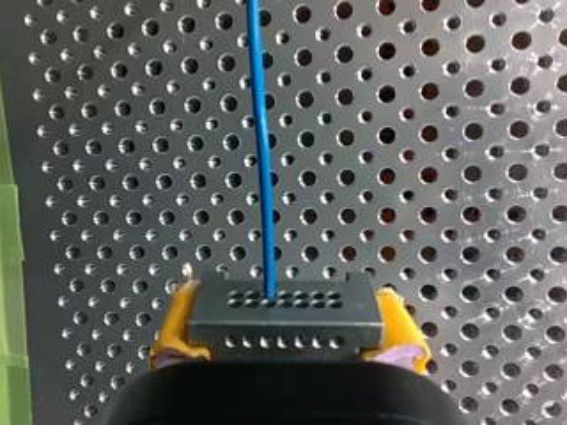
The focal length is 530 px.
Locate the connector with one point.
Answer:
(286,307)

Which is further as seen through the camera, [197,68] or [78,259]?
[78,259]

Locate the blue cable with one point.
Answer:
(261, 151)

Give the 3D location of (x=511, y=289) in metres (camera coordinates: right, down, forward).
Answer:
(0.115, 0.039, 0.271)

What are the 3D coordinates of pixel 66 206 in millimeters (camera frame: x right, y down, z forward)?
(-125, -4, 308)

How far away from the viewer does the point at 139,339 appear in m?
0.312

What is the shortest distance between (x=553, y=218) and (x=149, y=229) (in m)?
0.209

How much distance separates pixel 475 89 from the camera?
0.257 meters

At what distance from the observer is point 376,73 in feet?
0.863

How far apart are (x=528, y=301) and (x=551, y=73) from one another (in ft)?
0.359

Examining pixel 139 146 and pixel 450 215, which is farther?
pixel 139 146

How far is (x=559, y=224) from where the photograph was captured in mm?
258

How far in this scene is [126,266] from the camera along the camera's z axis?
1.009 ft

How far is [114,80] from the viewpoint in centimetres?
29.0

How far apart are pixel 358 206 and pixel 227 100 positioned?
0.089 m

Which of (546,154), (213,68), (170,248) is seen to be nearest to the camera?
(546,154)

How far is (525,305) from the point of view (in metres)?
0.266

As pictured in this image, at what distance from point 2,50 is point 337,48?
0.615 ft

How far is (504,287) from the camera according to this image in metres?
0.267
